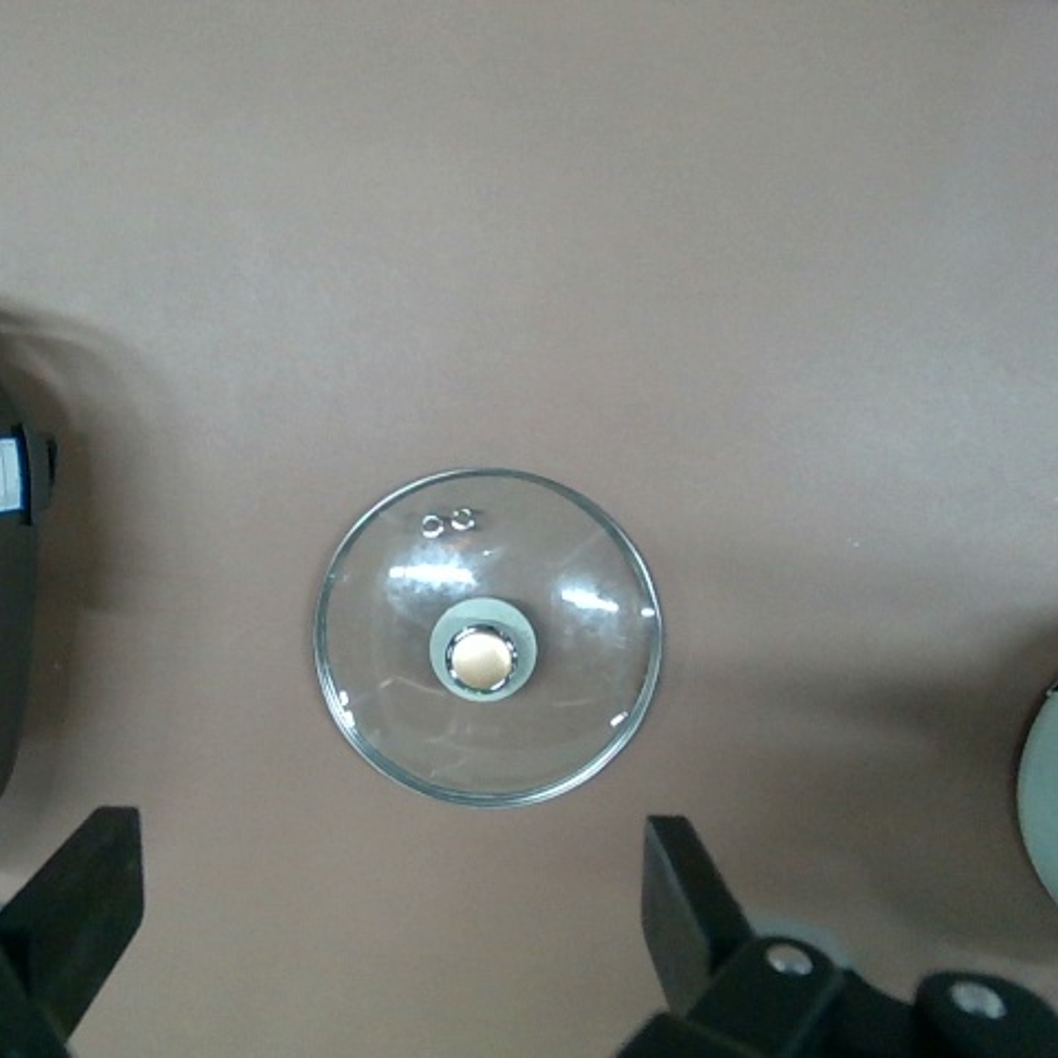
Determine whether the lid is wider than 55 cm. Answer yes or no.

No.

